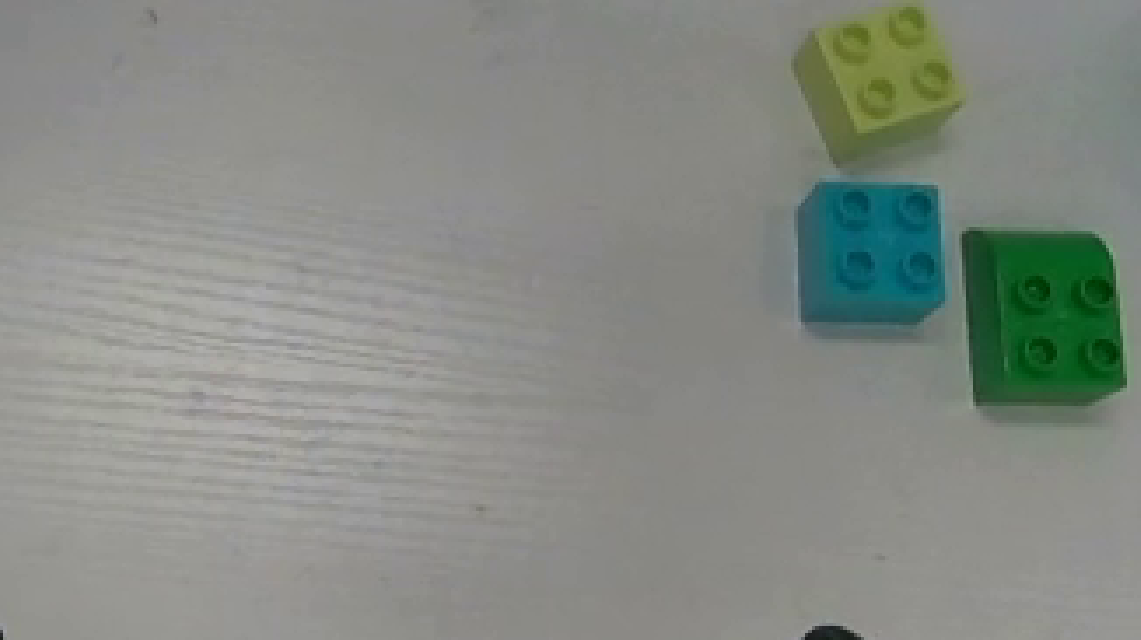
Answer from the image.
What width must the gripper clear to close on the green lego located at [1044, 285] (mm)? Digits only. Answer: 35
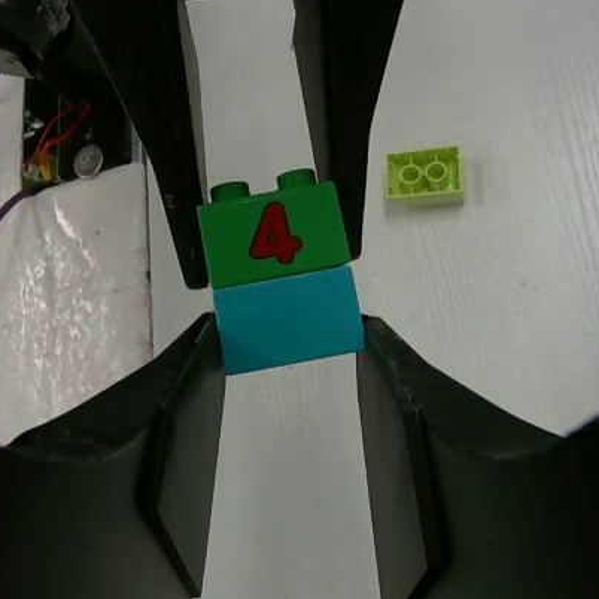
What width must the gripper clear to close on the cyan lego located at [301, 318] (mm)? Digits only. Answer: 18
